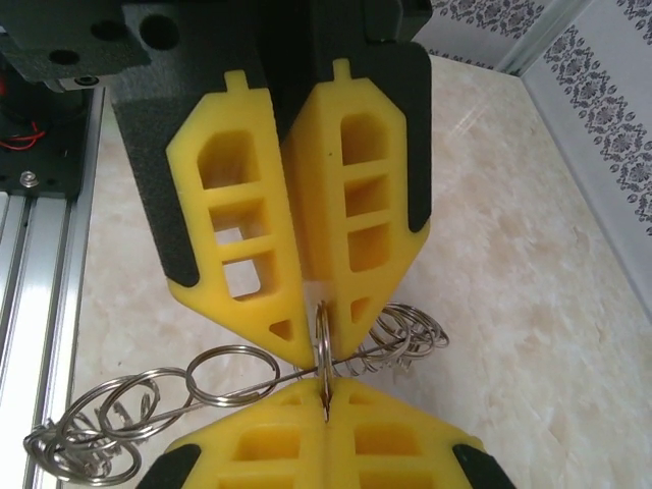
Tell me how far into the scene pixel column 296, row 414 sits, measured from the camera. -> 2.9 inches
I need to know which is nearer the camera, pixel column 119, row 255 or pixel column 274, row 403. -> Pixel column 274, row 403
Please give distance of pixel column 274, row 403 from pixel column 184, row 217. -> 1.5 inches
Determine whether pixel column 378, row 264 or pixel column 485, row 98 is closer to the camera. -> Pixel column 378, row 264
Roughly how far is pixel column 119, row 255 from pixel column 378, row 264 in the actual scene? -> 12.3 inches
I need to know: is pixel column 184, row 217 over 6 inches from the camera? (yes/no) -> No
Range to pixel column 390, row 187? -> 3.4 inches
